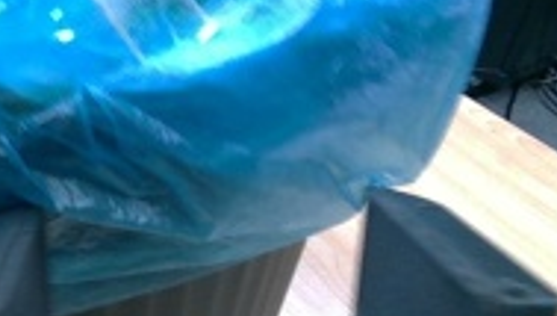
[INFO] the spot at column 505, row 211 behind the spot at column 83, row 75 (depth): 41.3 centimetres
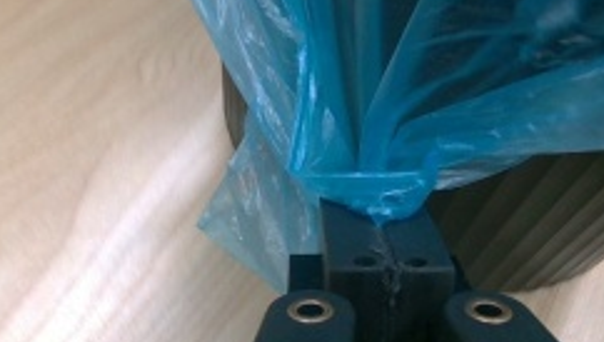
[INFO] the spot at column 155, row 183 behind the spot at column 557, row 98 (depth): 9.9 centimetres
